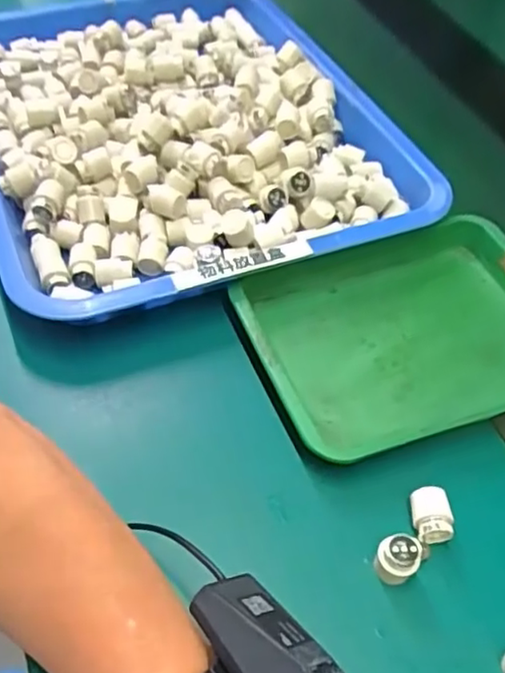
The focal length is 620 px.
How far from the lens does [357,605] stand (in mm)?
319

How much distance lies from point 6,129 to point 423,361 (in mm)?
402

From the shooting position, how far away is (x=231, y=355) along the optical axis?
0.427 meters

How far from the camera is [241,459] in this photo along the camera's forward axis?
0.374 meters

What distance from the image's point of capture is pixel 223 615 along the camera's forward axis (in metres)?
0.244

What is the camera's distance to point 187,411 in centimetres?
39.7

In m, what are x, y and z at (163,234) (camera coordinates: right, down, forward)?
(-0.067, -0.075, 0.472)

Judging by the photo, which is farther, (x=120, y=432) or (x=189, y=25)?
(x=189, y=25)

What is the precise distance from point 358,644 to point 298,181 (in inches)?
12.97

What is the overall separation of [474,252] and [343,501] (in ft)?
0.791

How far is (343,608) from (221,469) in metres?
0.106

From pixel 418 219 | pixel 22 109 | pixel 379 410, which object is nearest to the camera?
pixel 379 410

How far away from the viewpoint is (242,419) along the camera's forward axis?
39.0 centimetres

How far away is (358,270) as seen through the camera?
0.484 meters

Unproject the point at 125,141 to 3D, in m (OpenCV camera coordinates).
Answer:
(-0.106, -0.160, 0.528)

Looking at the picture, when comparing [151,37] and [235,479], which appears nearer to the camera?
[235,479]

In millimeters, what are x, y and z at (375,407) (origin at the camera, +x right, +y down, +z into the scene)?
(79, 47, 403)

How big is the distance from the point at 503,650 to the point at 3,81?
606mm

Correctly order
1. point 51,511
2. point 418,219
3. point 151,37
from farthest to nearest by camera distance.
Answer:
1. point 151,37
2. point 418,219
3. point 51,511

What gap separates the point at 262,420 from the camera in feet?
1.272

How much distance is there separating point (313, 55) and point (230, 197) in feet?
0.763

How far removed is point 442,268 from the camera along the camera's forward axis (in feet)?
1.616
